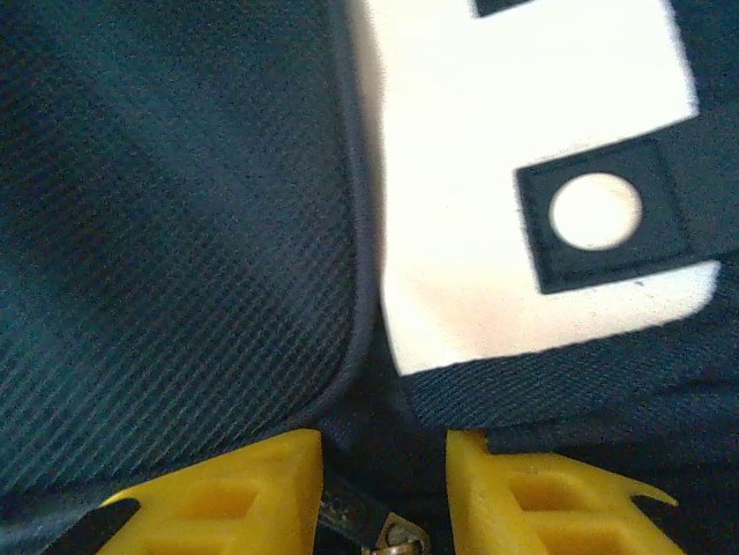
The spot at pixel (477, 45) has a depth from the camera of 9.0 cm.
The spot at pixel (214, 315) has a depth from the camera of 9.2 cm.
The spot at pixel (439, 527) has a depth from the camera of 8.8 cm.
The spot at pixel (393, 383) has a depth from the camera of 8.9 cm.
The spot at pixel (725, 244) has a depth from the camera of 7.2 cm.
